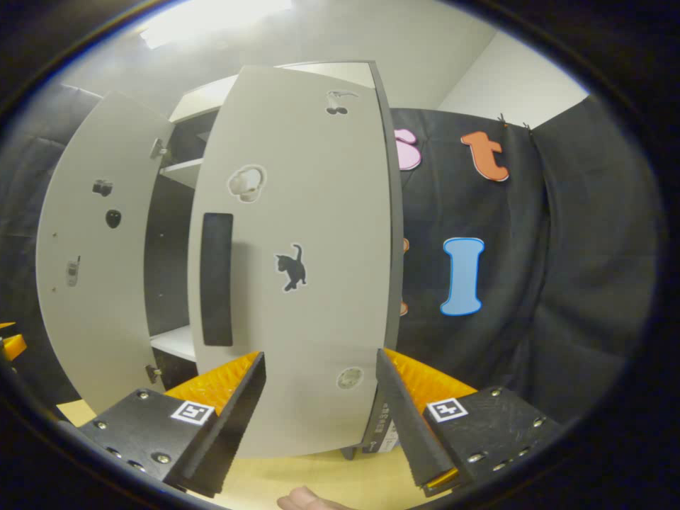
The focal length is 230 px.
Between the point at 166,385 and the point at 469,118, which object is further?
the point at 469,118

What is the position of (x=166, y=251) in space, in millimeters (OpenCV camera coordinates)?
(-413, -13, 428)

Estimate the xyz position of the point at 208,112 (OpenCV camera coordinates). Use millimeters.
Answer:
(-289, -378, 355)

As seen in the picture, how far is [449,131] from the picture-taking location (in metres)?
0.774

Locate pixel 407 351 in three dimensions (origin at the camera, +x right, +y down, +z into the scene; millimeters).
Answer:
(270, 419, 778)

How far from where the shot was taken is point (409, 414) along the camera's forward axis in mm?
73

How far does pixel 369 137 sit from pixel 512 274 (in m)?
0.808

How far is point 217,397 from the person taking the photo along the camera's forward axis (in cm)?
7.6

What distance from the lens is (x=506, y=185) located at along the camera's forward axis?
704 millimetres

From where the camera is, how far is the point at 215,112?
363mm

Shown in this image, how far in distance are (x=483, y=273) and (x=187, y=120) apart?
1.072 metres

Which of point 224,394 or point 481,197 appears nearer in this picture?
point 224,394

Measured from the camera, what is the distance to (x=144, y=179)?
311mm

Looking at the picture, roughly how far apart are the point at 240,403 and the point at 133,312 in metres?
0.421

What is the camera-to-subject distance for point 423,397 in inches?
3.25

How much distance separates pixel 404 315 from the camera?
0.788m

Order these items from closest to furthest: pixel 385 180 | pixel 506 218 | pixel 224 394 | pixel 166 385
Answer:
pixel 224 394
pixel 385 180
pixel 166 385
pixel 506 218

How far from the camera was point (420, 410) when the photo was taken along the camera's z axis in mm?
73

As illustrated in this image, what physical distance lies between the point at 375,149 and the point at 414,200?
0.574m

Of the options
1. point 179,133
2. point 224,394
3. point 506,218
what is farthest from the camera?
point 506,218

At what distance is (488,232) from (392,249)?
2.238 feet

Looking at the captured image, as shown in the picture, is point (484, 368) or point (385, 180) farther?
point (484, 368)

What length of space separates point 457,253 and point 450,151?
480 millimetres
